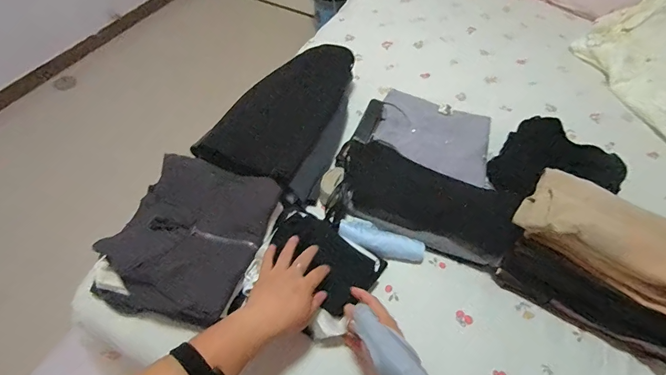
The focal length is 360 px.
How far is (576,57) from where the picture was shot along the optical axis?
1089 mm

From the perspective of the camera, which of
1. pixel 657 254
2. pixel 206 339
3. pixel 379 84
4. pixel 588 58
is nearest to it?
pixel 206 339

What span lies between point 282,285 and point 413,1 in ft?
3.536

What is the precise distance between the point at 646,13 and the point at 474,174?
37.20 inches

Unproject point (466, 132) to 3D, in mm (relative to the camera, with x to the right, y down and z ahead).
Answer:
(308, -127, 843)

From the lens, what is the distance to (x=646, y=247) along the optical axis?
50.1 centimetres

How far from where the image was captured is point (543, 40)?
1.133m

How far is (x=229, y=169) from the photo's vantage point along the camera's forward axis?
64.1cm

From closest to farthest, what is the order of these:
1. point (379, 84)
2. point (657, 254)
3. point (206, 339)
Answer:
point (206, 339) < point (657, 254) < point (379, 84)

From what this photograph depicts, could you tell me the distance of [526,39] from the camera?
44.17 inches

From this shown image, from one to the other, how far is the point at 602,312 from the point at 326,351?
1.494ft

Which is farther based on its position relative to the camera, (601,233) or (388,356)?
(601,233)

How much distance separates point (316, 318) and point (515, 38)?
105.0 cm

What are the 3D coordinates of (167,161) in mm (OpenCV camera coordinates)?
(-285, -44, 625)

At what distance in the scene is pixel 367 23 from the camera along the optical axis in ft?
3.678

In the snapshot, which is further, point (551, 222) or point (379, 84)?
point (379, 84)

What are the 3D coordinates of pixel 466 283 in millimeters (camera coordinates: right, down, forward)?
(240, 174, 651)

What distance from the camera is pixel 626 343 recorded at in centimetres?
59.7

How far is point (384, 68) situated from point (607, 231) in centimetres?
68.8

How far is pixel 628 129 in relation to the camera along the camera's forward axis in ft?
3.061

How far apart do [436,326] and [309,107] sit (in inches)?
19.12

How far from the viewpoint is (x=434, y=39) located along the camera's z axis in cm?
109.4

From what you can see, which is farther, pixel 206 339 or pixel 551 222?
pixel 551 222
